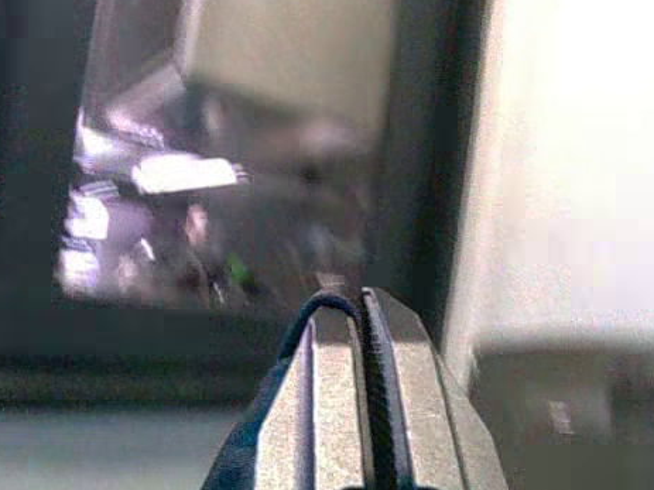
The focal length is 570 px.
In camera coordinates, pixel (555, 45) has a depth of 68 centimeters.
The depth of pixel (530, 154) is 70 centimeters.
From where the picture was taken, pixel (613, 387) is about 44 centimeters away.
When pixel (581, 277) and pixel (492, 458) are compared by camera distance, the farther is pixel (581, 277).
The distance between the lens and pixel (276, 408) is 8 centimeters.
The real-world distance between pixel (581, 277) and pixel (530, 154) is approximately 16 centimeters.
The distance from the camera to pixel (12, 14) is 48 centimeters.
